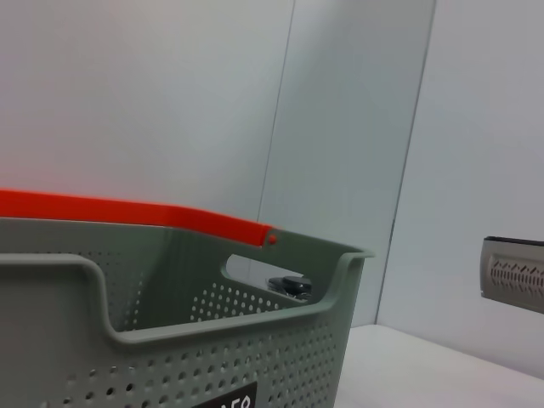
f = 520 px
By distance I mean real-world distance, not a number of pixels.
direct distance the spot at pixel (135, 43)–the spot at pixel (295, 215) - 0.345 metres
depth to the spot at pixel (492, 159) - 0.890 metres
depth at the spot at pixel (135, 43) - 0.520 metres
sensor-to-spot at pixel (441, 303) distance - 0.938 metres
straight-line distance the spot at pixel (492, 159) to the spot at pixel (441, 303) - 0.270 metres
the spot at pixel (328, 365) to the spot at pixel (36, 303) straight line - 0.249 metres
